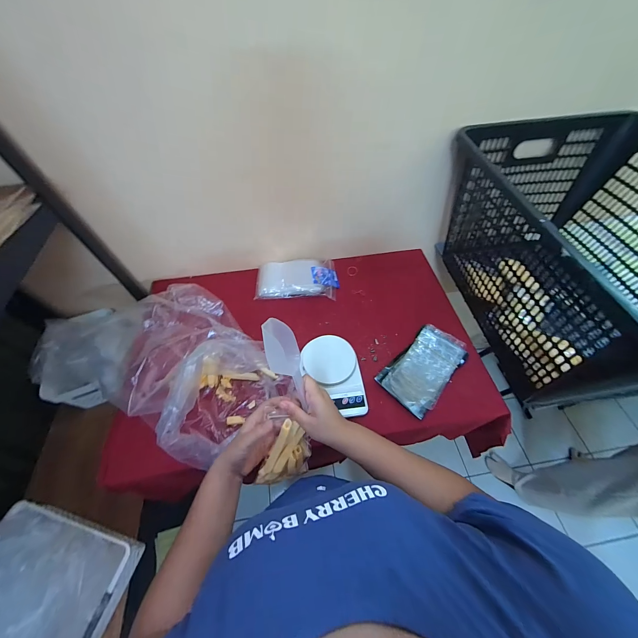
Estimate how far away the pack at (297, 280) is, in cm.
73.5
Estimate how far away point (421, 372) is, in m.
0.578
